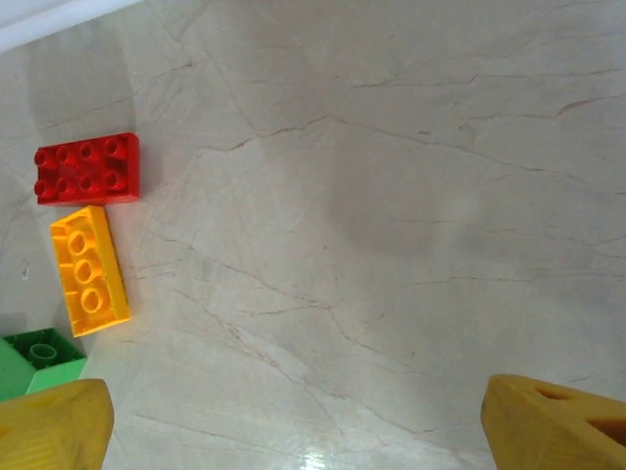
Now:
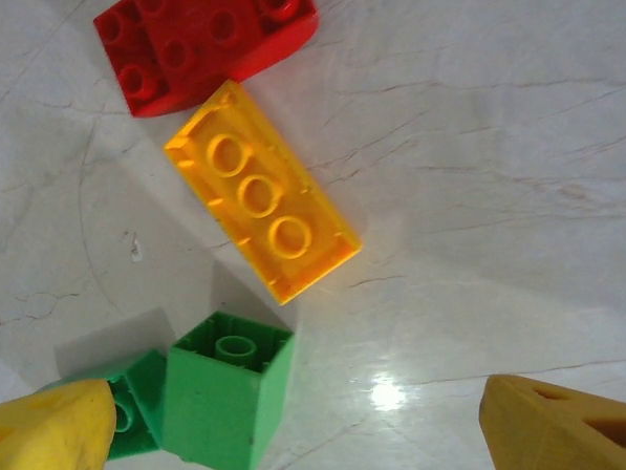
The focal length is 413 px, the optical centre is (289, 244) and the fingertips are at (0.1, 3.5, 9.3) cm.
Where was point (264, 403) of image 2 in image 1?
[32, 386]
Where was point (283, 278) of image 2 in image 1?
[81, 322]
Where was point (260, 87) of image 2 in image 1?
[115, 211]
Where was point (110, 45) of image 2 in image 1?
[38, 166]
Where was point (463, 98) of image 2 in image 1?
[201, 260]
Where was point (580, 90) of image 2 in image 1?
[249, 280]
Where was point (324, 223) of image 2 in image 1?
[108, 300]
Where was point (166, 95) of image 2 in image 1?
[57, 200]
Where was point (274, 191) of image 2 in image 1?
[92, 272]
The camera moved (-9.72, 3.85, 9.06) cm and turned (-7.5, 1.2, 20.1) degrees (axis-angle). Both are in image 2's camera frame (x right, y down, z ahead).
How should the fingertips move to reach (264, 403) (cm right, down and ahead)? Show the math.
Match in image 1: (32, 386)
Lens distortion: small
With the camera's turn undone = (32, 386) rotated by (7.5, -1.2, -20.1) degrees = (86, 407)
Shift in x = 86 − 264 = -178 px
Pixels from centre = 86 − 289 = -203 px
Depth = (focal length × move right − pixels from centre × move ahead) / shift = (413 × (-9.72) − (-203) × 9.06) / (-178) = (-4014.36 − (-1839.18)) / (-178) = -2175.18 / (-178) = 12.2 cm
Right of the camera = (x − centre x) × depth / focal length = (264 − 289) × 12.2 / 413 = -0.7 cm
Down from the camera = (y − centre y) × depth / focal length = (403 − 244) × 12.2 / 413 = 4.7 cm
Offset = (right, down, depth) − fingertips = (-0.7, 4.7, 12.2) − (0.1, 3.5, 9.3) = (-0.8, 1.2, 2.9) cm
Would closing now pinch that exact spot? no
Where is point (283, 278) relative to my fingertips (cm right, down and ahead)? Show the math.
Match in image 1: (81, 322)
Lens distortion: small
With the camera's turn undone = (81, 322) rotated by (7.5, -1.2, -20.1) degrees = (106, 335)
Shift in x = 106 − 283 = -177 px
Pixels from centre = 106 − 289 = -183 px
Depth = (focal length × move right − pixels from centre × move ahead) / shift = (413 × (-9.72) − (-183) × 9.06) / (-177) = (-4014.36 − (-1657.98)) / (-177) = -2356.38 / (-177) = 13.3 cm
Right of the camera = (x − centre x) × depth / focal length = (283 − 289) × 13.3 / 413 = -0.2 cm
Down from the camera = (y − centre y) × depth / focal length = (278 − 244) × 13.3 / 413 = 1.1 cm
Offset = (right, down, depth) − fingertips = (-0.2, 1.1, 13.3) − (0.1, 3.5, 9.3) = (-0.3, -2.4, 4.0) cm
Would closing now pinch that exact spot? no
